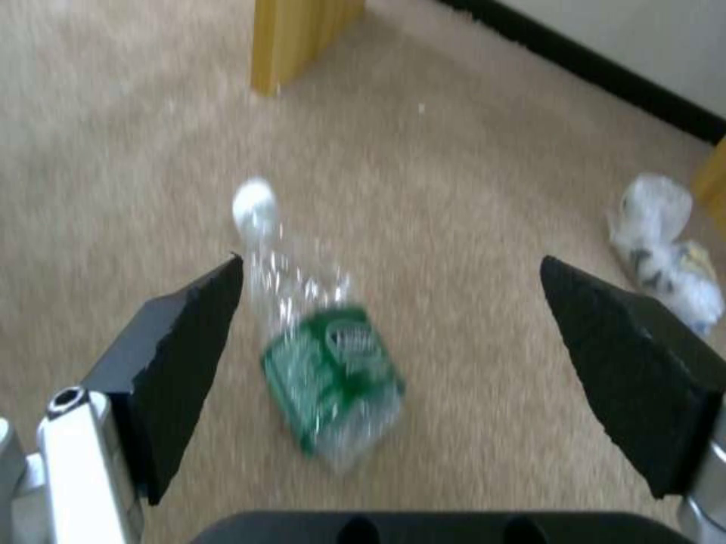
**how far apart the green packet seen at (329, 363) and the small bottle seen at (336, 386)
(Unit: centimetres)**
about 1.1 centimetres

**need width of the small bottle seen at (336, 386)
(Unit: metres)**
about 0.075 metres

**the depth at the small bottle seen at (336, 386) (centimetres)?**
about 20.6 centimetres

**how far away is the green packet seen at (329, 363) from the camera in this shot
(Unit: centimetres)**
about 21.1 centimetres

